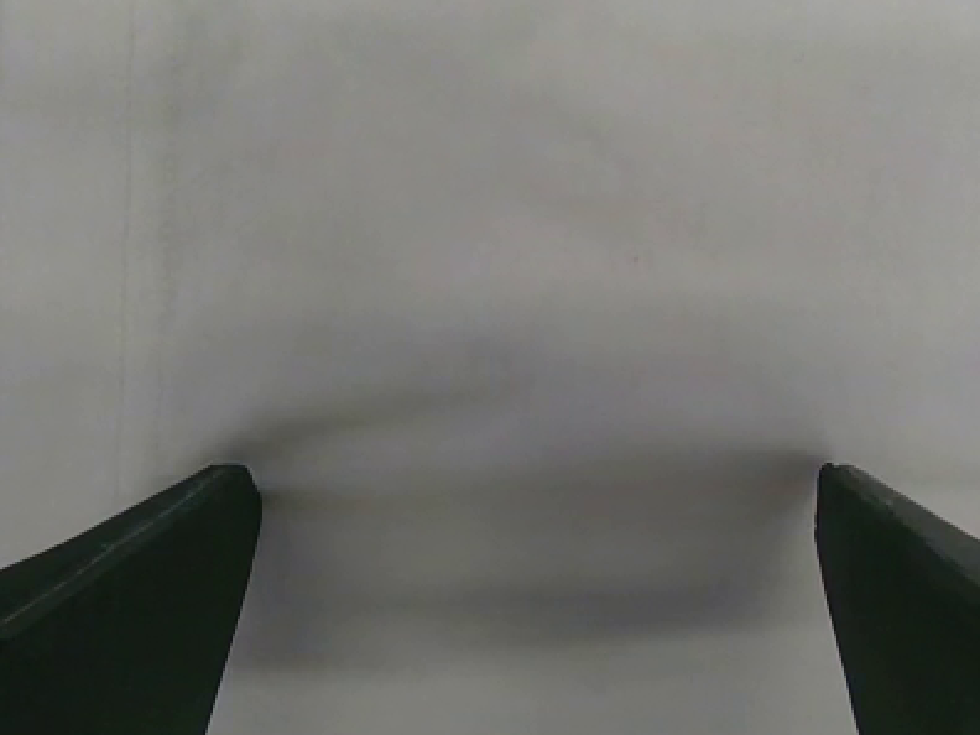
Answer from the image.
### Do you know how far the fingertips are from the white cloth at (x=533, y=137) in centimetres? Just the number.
5.3

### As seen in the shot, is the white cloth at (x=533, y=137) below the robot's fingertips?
no

